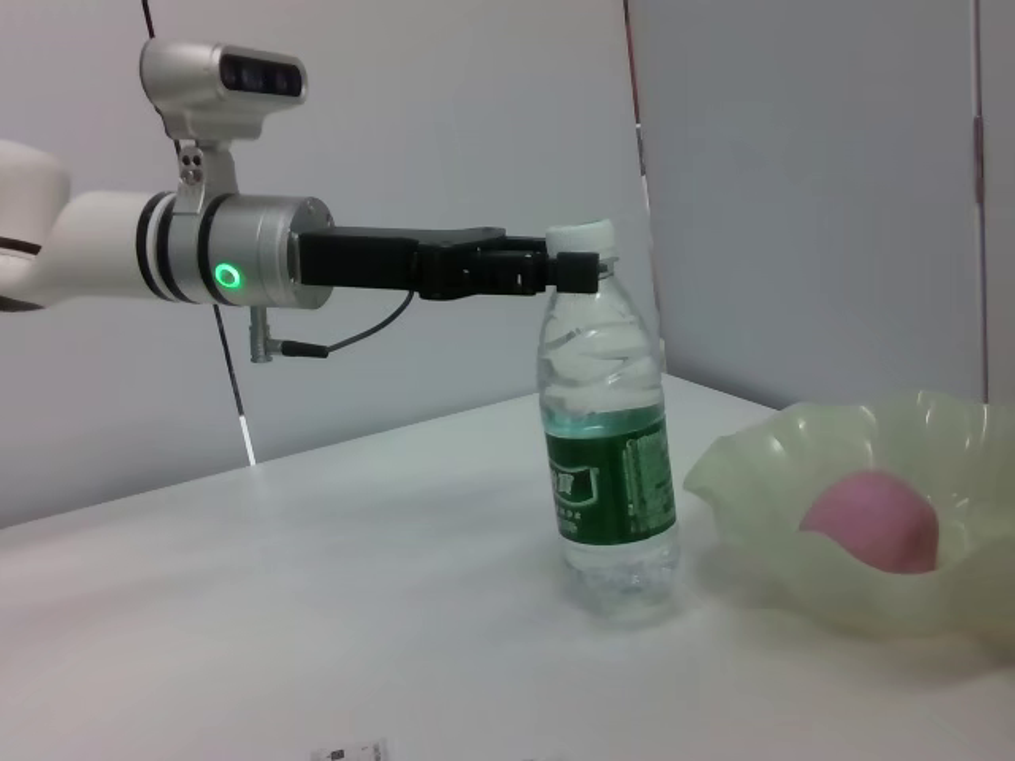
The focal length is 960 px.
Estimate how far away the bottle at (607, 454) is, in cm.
46.2
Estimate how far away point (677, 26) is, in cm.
79.5
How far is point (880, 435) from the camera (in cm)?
55.8
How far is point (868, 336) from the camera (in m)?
0.660
